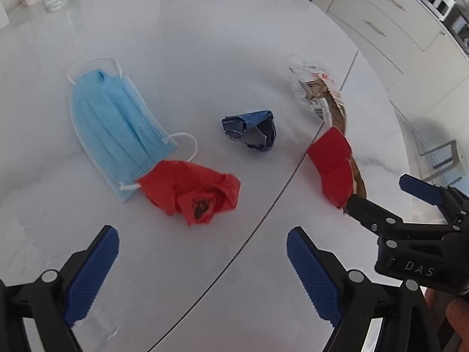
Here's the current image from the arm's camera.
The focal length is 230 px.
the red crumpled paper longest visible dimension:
0.074 meters
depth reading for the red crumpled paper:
0.160 meters
